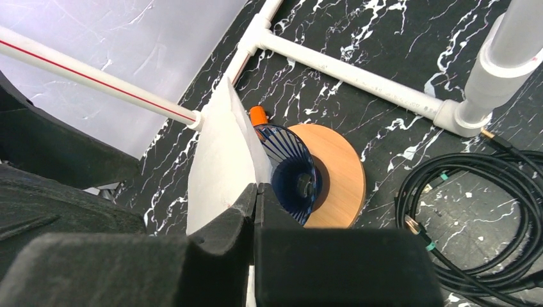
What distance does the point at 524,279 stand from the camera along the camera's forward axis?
11.07 inches

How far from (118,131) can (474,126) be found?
0.614 meters

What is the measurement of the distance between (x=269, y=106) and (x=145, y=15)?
27.2cm

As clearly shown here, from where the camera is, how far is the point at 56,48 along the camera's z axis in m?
0.429

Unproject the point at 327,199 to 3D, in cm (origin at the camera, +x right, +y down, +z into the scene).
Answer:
(5.0, 3.9, 25.2)

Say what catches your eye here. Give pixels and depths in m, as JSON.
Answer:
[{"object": "white paper coffee filter", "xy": [220, 160], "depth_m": 0.144}, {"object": "blue ribbed dripper", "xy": [291, 169], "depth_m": 0.281}]

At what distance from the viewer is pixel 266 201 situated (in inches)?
4.39

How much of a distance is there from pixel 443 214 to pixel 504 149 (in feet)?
0.314

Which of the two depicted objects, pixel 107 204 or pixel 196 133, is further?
pixel 196 133

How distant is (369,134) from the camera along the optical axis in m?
0.388

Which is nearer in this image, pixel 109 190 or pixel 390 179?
pixel 390 179

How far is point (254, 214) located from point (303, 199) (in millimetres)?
175

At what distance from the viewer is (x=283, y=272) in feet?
0.104

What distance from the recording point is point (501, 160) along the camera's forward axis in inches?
11.75

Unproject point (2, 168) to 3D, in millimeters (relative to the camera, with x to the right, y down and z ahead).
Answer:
(-96, 4, 98)

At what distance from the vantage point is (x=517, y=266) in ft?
0.927

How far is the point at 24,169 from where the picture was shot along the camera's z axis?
0.581 ft

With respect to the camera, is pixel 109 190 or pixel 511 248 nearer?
pixel 511 248
